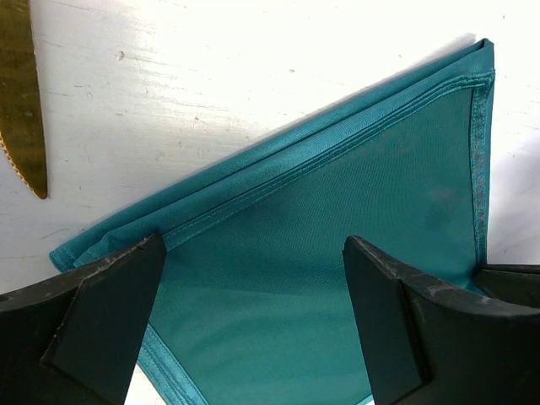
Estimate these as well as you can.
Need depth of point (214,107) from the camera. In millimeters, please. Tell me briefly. Estimated at 143mm.
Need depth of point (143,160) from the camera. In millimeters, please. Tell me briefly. Estimated at 139mm.
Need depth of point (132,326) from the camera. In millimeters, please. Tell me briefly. Estimated at 118mm.
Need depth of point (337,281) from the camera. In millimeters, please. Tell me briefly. Estimated at 211mm.
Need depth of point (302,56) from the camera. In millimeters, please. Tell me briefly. Estimated at 150mm.
